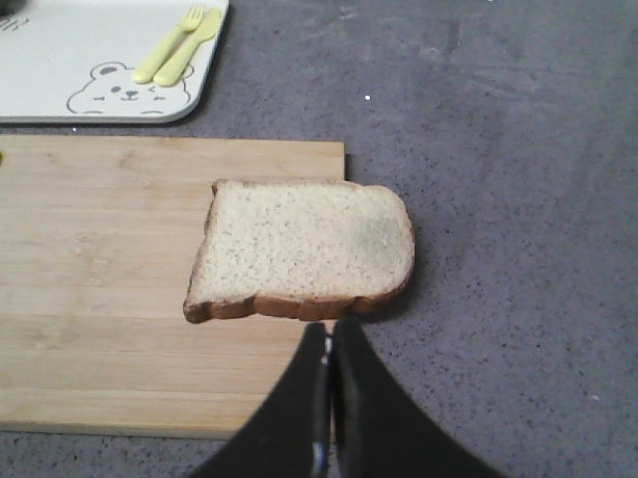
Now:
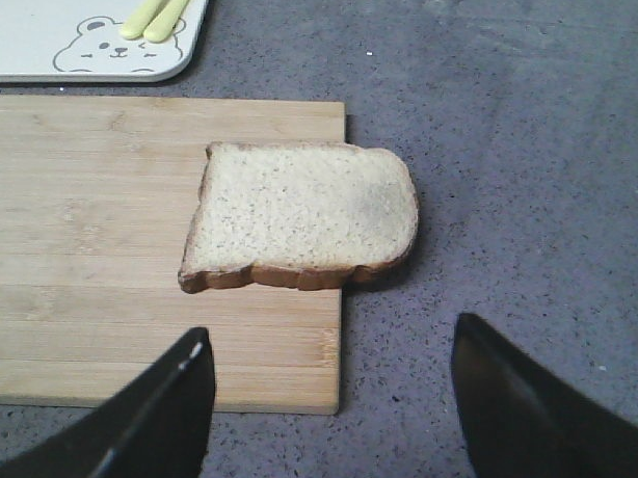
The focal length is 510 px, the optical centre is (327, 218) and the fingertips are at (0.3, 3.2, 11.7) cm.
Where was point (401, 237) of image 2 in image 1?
[398, 269]
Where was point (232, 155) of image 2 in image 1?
[236, 191]
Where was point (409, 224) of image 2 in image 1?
[406, 258]
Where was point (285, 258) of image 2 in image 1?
[286, 289]
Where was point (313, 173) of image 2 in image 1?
[314, 208]
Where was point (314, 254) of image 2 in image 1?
[314, 285]
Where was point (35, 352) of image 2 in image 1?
[43, 380]
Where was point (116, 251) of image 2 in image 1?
[124, 283]
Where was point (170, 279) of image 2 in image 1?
[176, 309]
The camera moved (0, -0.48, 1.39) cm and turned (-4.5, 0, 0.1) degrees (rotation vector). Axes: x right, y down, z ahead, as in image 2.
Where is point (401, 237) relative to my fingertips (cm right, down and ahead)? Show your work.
Same point in image 1: (398, 269)
Lens distortion: small
Corrected for the turn = (398, 269) rotated by (4.5, 0, -0.1) degrees = (398, 229)
Disparity in y = 229 - 237 = -8 px, too small to triangulate
Depth: about 30.0 cm
Right of the camera = (x - centre x) * depth / focal length = (401 - 327) * 30.0 / 510 = 4.4 cm
Down from the camera = (y - centre y) * depth / focal length = (237 - 218) * 30.0 / 510 = 1.1 cm
From the fingertips = (right, down, depth) - fingertips = (4.4, 1.1, 30.0) - (0.3, 3.2, 11.7) = (4.1, -2.1, 18.3) cm
Between the fingers? no
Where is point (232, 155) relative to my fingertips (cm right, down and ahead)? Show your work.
Same point in image 1: (236, 191)
Lens distortion: small
Corrected for the turn = (236, 191) rotated by (4.5, 0, -0.1) degrees = (235, 151)
Disparity in y = 151 - 155 = -4 px, too small to triangulate
Depth: about 34.3 cm
Right of the camera = (x - centre x) * depth / focal length = (232 - 327) * 34.3 / 510 = -6.4 cm
Down from the camera = (y - centre y) * depth / focal length = (155 - 218) * 34.3 / 510 = -4.2 cm
From the fingertips = (right, down, depth) - fingertips = (-6.4, -4.2, 34.3) - (0.3, 3.2, 11.7) = (-6.7, -7.4, 22.6) cm
Between the fingers? no
